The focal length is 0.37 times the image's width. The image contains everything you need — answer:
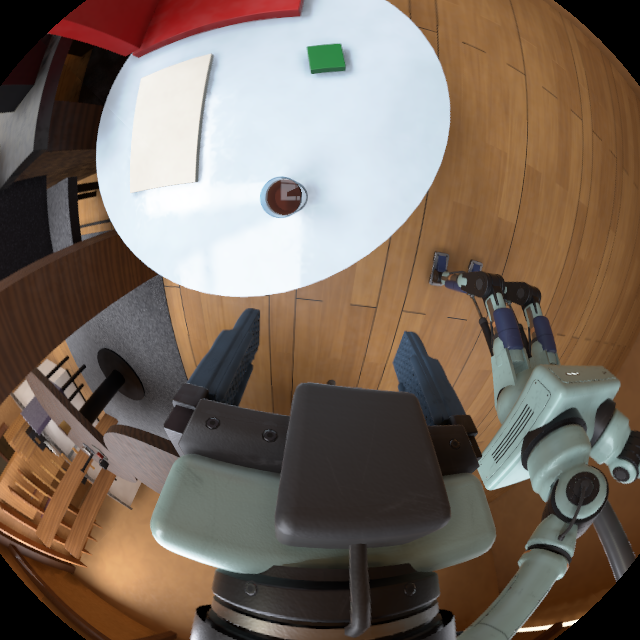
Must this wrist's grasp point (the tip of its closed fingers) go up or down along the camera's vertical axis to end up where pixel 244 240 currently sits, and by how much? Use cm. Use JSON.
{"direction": "up", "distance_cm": 18.8}

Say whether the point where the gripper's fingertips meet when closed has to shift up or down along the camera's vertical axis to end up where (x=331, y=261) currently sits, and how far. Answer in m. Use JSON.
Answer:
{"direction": "up", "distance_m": 0.138}

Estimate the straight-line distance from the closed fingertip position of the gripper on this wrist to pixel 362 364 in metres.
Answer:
1.186

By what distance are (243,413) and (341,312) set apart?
1.089 m

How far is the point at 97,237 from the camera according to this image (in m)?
0.591

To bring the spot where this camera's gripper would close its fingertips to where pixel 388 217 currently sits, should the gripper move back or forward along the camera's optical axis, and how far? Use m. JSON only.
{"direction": "forward", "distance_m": 0.291}

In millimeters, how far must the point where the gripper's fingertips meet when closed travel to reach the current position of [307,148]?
422

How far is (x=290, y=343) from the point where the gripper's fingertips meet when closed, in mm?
1119

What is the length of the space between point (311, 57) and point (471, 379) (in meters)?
1.721

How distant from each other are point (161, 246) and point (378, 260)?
84.0 centimetres

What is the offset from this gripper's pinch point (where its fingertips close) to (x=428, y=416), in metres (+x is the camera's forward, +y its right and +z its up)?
(-0.057, 0.045, -0.035)

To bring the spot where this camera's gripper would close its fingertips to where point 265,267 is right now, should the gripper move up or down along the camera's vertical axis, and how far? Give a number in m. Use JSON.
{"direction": "up", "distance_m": 0.131}

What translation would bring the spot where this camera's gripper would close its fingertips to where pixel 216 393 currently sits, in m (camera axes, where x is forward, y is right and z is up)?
(-0.072, -0.048, -0.017)

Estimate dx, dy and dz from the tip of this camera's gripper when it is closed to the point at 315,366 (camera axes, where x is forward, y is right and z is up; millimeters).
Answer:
(1168, -32, -249)

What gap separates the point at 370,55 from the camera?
0.864 ft

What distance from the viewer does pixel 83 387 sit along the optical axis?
1902 mm

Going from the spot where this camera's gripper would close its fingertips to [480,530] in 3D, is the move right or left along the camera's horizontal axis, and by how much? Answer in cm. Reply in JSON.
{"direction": "right", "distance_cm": 3.6}

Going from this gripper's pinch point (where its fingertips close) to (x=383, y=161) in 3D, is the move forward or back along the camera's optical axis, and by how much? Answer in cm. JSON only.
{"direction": "forward", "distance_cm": 23.3}

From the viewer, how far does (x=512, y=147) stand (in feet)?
2.126

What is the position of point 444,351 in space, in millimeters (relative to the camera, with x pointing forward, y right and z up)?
(1222, 706, -179)
